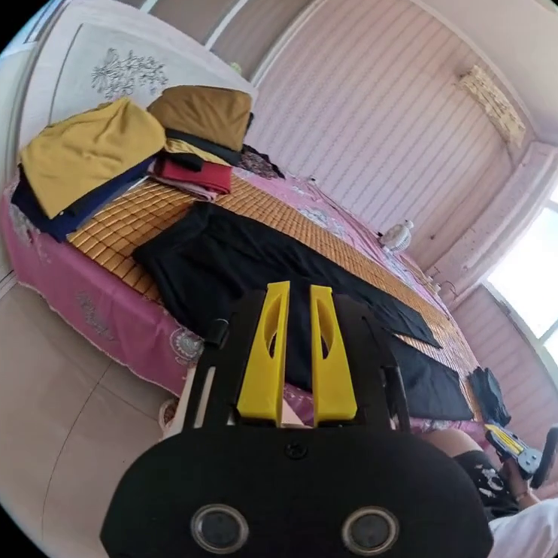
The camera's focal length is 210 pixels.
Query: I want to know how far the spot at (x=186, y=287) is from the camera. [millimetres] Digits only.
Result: 380
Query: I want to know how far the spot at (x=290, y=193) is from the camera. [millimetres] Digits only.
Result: 1481
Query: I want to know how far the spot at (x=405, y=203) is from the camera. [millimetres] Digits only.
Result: 2240
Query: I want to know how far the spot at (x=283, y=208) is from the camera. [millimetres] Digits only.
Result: 1118
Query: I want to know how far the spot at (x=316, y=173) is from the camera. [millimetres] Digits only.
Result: 2292
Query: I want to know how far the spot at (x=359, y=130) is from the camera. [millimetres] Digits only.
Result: 1918
